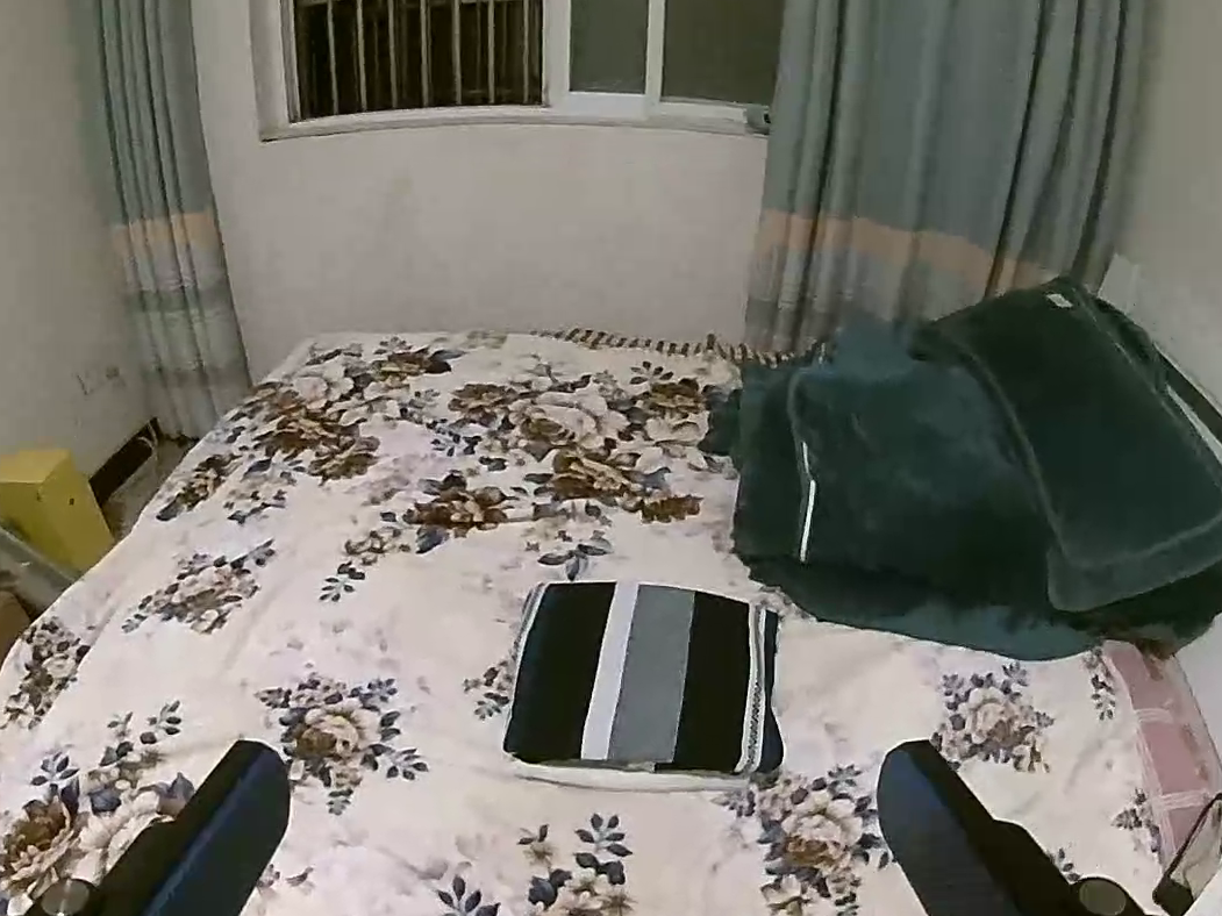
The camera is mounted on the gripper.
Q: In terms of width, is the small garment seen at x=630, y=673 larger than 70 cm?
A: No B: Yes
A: A
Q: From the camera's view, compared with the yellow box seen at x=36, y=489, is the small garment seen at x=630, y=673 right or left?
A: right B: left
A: A
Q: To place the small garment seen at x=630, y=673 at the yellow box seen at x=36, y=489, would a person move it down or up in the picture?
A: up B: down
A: A
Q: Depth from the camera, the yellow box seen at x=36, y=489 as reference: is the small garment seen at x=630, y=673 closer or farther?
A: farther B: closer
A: B
